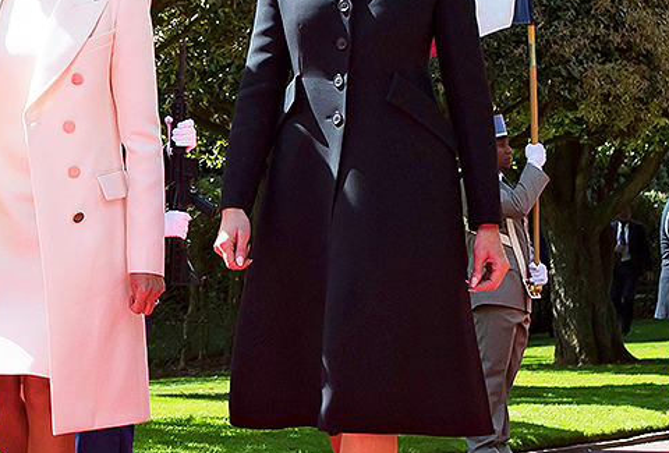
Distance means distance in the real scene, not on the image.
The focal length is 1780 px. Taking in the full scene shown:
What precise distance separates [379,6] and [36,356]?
4.30ft

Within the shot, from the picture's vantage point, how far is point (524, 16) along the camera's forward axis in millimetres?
12318

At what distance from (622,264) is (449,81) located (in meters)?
30.5

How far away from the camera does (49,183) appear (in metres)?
4.81

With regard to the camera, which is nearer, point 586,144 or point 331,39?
point 331,39

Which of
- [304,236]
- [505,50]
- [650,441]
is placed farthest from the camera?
[505,50]

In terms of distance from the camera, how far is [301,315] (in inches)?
184

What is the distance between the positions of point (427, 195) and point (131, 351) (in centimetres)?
97

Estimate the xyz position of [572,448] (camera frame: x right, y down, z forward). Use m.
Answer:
(1.79, 1.67, 13.57)

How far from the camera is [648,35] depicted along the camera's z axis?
22637 millimetres

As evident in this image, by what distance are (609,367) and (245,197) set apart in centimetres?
2278

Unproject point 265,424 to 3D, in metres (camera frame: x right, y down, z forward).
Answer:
(-0.18, 0.52, 4.68)

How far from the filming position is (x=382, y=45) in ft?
15.5

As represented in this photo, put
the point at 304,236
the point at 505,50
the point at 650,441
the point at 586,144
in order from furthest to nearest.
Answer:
the point at 586,144 > the point at 505,50 > the point at 650,441 > the point at 304,236

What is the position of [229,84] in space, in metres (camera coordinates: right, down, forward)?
(-1.36, -1.83, 22.88)

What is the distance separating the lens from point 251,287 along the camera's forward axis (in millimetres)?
4739

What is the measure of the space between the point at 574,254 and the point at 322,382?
23020 millimetres

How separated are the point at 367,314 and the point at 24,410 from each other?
106 centimetres

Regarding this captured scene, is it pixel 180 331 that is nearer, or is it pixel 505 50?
pixel 505 50

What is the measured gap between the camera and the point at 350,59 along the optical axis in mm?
4725

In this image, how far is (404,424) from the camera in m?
4.57

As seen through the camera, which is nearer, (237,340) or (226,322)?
(237,340)

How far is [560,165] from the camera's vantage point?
27.4m
